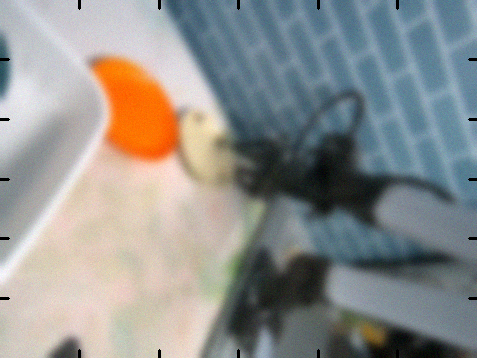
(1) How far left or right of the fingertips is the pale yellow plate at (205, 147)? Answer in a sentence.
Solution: That's 1.1 centimetres right.
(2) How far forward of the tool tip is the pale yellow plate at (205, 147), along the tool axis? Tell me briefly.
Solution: Approximately 43.2 centimetres.
